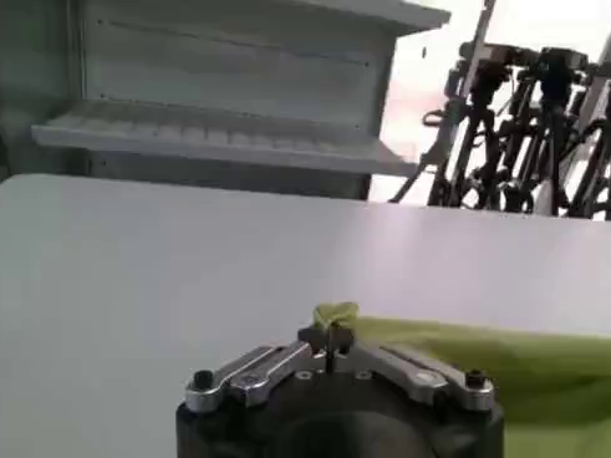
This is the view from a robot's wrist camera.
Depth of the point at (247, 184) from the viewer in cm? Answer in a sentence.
The camera is 137 cm from the point at (247, 184).

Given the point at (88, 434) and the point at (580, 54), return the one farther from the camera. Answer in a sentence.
The point at (580, 54) is farther.

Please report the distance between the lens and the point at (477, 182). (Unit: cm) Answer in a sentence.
It's 121 cm away.

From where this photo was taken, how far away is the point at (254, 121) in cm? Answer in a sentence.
The depth is 125 cm.

